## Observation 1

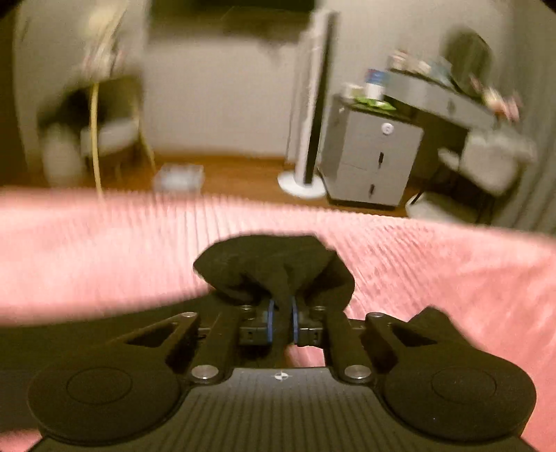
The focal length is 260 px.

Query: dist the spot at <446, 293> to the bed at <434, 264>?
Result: about 4.6 cm
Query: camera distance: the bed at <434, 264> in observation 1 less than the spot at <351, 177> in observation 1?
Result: yep
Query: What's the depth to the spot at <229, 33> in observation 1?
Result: about 116.2 cm
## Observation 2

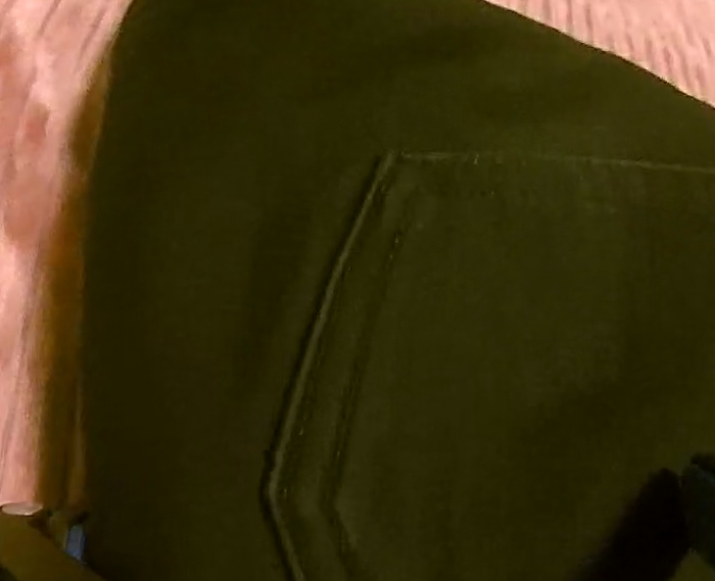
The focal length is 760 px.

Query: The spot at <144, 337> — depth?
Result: about 11.8 cm
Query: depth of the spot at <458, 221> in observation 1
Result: about 134.0 cm
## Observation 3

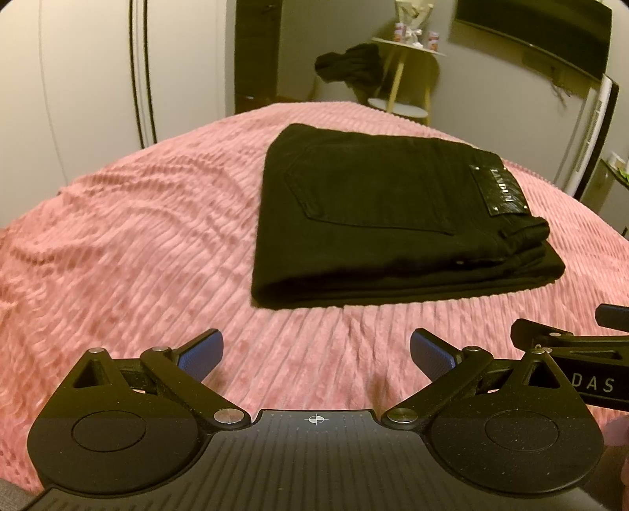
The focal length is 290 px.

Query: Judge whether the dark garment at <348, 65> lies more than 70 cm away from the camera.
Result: yep
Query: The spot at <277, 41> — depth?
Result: about 212.0 cm
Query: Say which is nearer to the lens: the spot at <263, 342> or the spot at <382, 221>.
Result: the spot at <263, 342>
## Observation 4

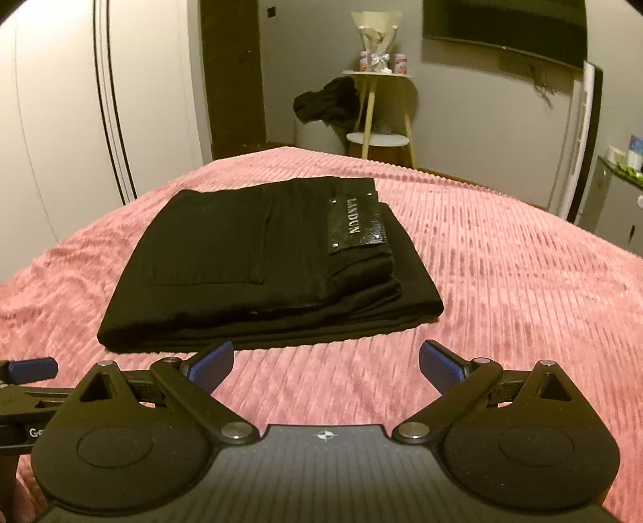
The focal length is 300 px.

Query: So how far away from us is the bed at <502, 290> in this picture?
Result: about 31.7 cm
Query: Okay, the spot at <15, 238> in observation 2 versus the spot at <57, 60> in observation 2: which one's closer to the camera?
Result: the spot at <15, 238> in observation 2
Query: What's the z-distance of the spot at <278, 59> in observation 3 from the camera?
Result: about 224.8 cm
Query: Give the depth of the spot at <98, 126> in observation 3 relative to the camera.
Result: about 84.5 cm
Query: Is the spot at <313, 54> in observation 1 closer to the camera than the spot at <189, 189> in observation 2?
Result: nope
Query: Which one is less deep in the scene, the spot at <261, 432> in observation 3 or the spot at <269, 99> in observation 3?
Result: the spot at <261, 432> in observation 3
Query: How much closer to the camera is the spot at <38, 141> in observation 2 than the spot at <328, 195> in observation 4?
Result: 20.8 cm
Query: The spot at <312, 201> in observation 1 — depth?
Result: about 136.1 cm
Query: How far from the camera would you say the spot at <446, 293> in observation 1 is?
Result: about 24.9 cm
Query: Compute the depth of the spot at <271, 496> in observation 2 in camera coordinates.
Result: about 11.2 cm
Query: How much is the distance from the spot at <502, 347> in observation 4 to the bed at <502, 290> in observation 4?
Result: about 9.1 cm
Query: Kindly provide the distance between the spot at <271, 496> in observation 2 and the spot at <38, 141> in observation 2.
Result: about 9.6 cm
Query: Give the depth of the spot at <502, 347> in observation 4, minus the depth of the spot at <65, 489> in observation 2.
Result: 12.2 cm
